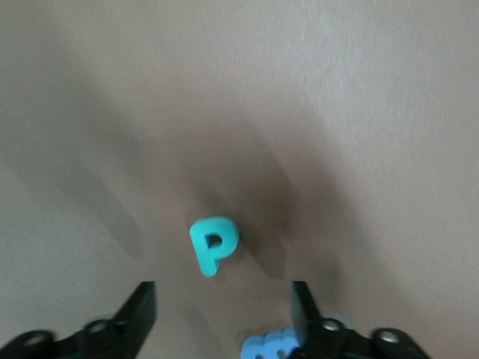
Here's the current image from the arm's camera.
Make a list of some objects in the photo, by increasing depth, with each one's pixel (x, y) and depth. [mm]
- teal letter P: [209, 253]; 161 mm
- blue foam letter: [270, 345]; 170 mm

